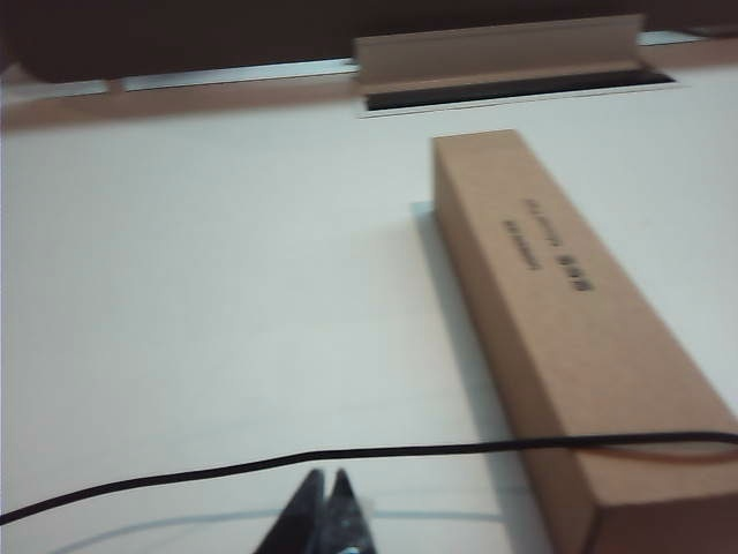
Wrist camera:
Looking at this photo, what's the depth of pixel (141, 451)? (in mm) The camera is 271 millimeters from pixel (141, 451).
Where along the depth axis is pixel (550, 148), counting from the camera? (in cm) Roughly 52 centimeters from the viewpoint.
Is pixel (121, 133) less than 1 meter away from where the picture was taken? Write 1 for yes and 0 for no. 1
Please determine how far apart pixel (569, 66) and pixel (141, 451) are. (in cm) Close to 67 centimeters.
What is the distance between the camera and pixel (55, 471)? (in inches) About 10 inches.
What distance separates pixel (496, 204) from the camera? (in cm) The camera is 32 centimeters from pixel (496, 204).
